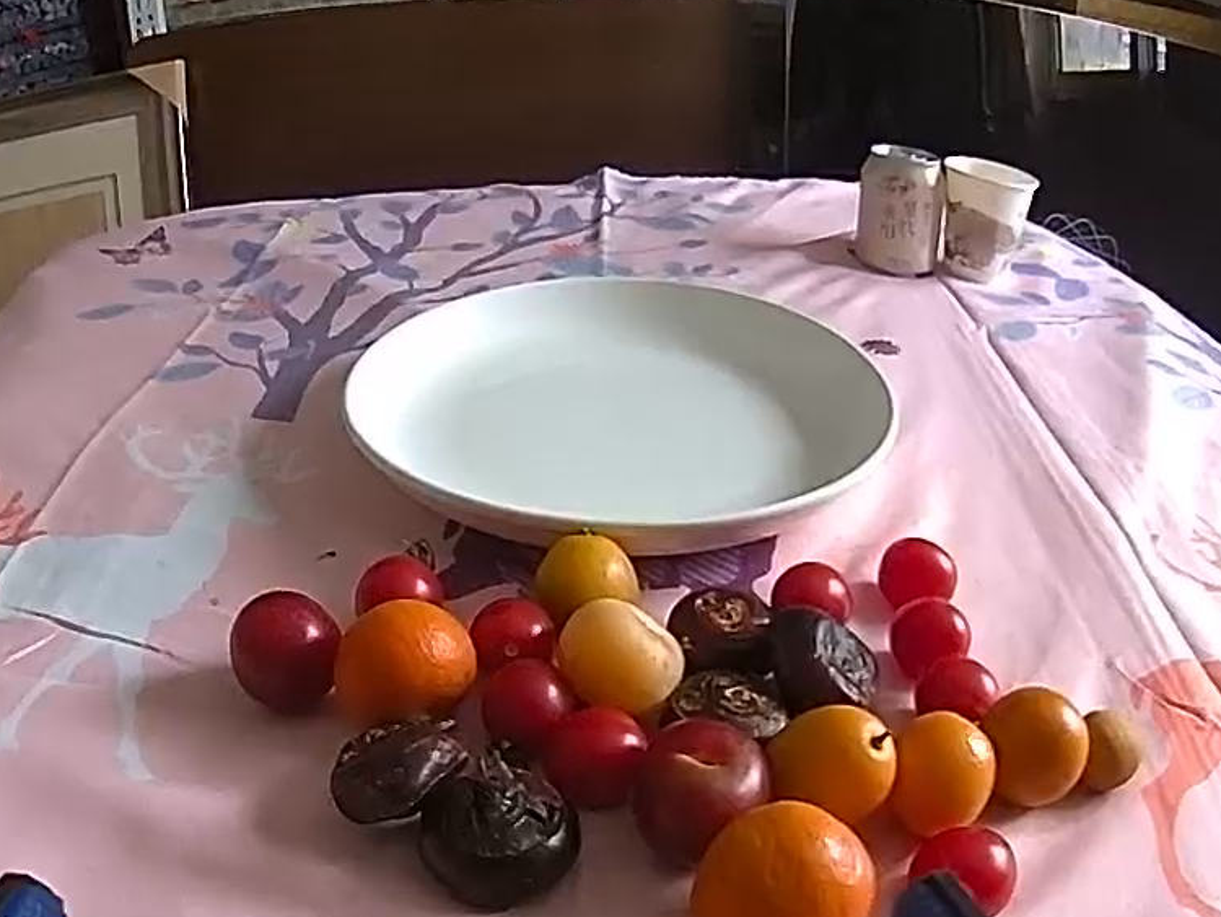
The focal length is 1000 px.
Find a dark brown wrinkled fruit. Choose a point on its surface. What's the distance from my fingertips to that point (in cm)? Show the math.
Where the fingertips would meet: pixel (474, 868), depth ≈ 13.1 cm
Dark brown wrinkled fruit: pixel (386, 772), depth ≈ 28.3 cm
Forward = object depth − fingertip depth = 28.3 − 13.1 = 15.2 cm
Right of the fingertips ≈ -2.5 cm
Down from the fingertips ≈ 1.3 cm
Total distance = √(forward² + right² + down²) = √(15.2² + (-2.5)² + 1.3²) = 15.5 cm
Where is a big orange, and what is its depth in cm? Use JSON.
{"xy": [783, 890], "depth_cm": 22.7}
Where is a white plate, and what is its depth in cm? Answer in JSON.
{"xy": [666, 419], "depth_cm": 48.6}
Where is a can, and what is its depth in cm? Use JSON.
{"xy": [901, 184], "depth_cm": 63.6}
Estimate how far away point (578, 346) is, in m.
0.543
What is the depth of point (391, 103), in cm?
131.1
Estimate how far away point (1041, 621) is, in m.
0.359
